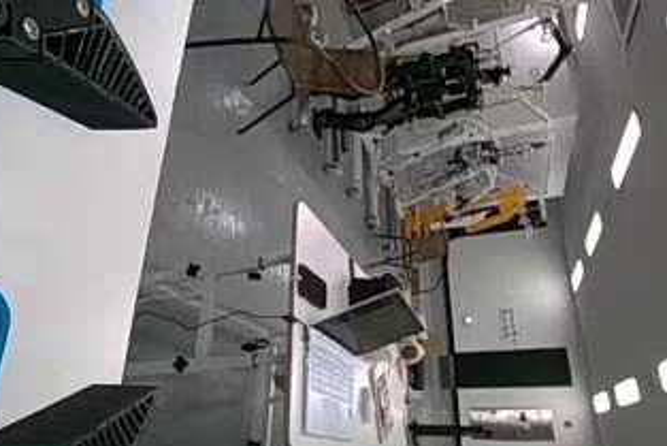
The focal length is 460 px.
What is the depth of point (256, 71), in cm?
264.9
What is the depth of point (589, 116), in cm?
631.2
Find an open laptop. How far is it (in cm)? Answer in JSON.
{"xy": [373, 323], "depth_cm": 119.8}
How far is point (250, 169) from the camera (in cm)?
246.1
